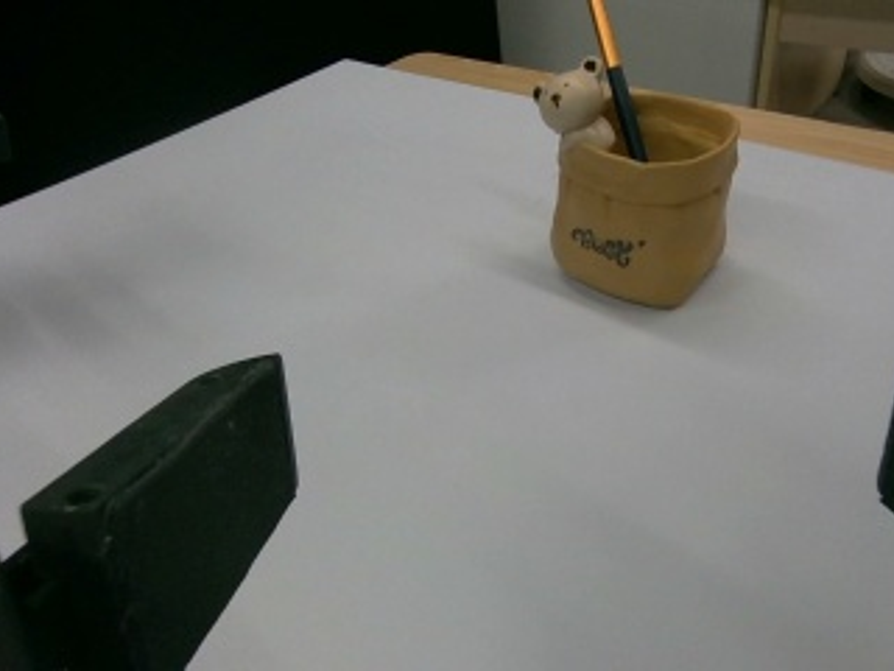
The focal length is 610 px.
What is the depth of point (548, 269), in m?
0.32
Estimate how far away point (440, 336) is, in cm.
29.4
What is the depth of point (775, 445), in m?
0.23
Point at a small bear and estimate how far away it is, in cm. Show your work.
Position in the image: (568, 96)
Endpoints: (539, 111), (606, 100)
Apparent size = √((606 - 539)² + (111 - 100)²) = 68 px
Actual size ≈ 2.8 cm
Distance = focal length × actual size / apparent size = 610 × 2.8 / 68 = 25.1 cm
